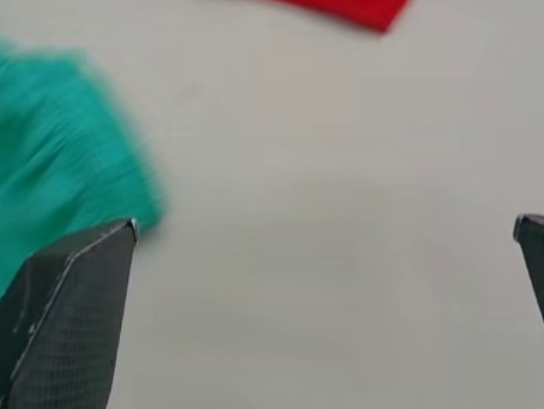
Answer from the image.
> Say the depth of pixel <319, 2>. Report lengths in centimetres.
About 27.3cm
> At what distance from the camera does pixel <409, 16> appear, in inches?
About 10.2in
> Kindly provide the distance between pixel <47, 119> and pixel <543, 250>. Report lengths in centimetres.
About 16.8cm
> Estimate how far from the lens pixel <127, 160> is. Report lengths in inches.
About 7.8in
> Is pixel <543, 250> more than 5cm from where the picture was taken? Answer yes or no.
Yes
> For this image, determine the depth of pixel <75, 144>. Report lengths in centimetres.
About 19.9cm
